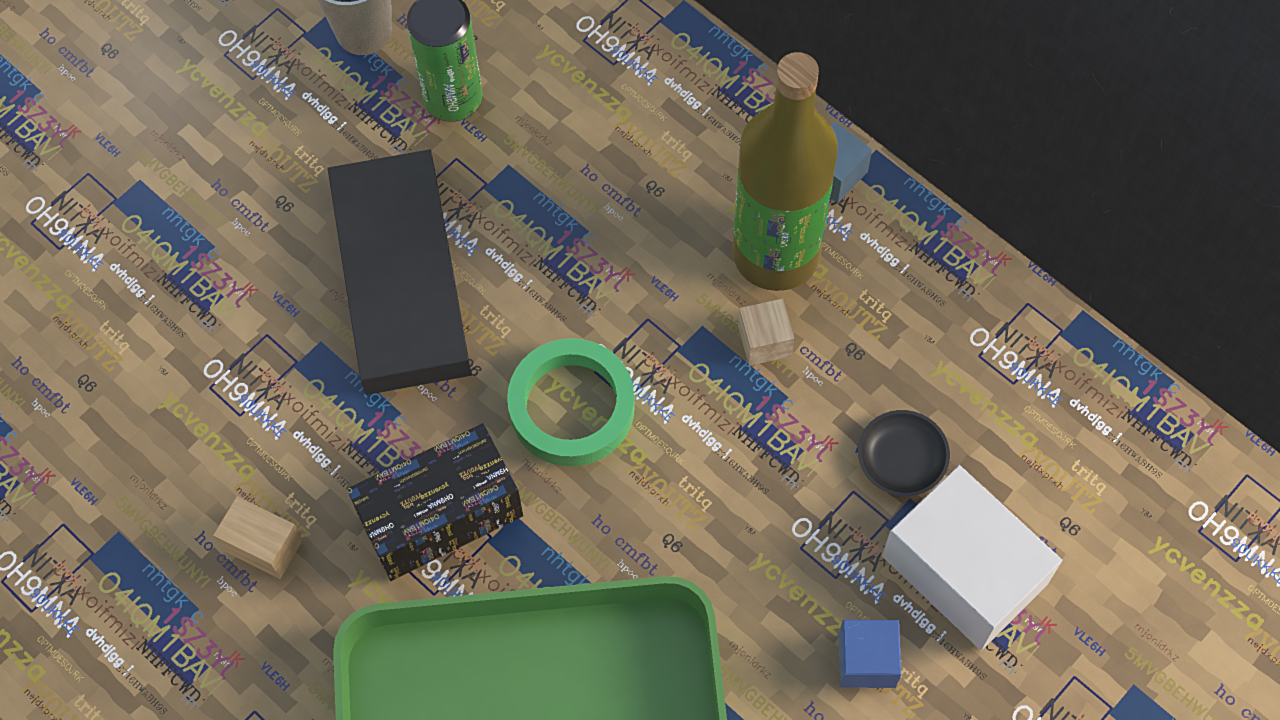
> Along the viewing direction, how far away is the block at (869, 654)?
I'd say 5.2 feet.
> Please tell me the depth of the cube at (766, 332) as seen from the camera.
The camera is 5.5 feet from the cube at (766, 332).
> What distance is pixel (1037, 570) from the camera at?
Roughly 5.2 feet.
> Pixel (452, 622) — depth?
I'd say 5.4 feet.
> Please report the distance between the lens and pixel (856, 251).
I'd say 5.8 feet.
